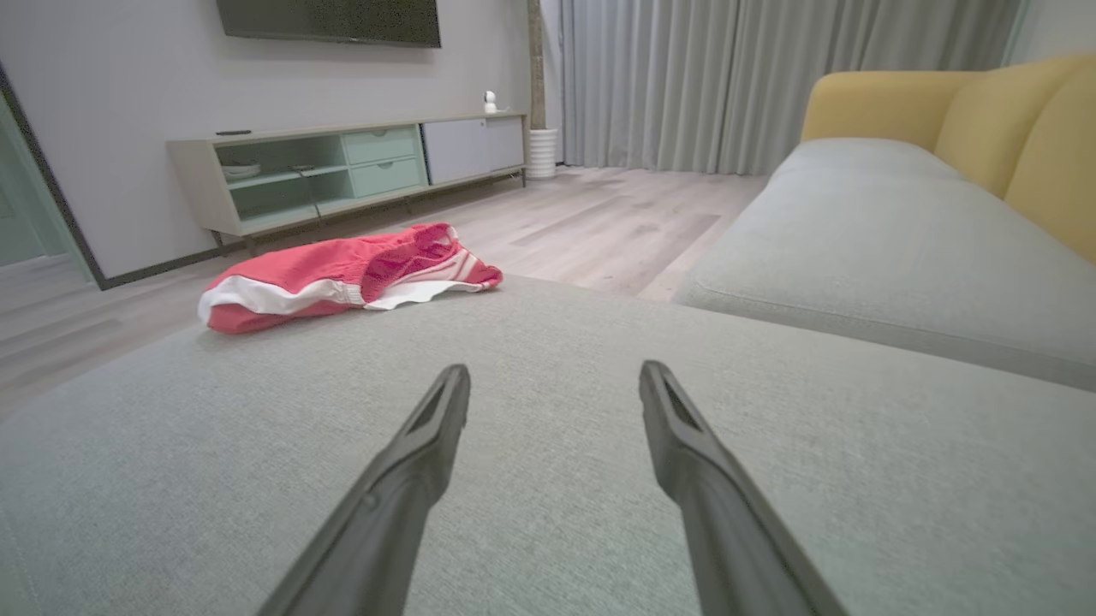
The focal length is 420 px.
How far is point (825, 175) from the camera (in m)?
1.094
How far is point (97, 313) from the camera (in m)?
1.423
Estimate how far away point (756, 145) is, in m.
3.216
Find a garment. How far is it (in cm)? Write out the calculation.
Position in the image: (371, 272)
Edge pixels: (200, 302), (471, 255)
Apparent span = sqrt((471 - 200)^2 + (302 - 255)^2) = 275 px
Physical span ≈ 26.5 cm
Depth = focal length * physical span / apparent span = 420 * 26.5 / 275 = 40.5 cm
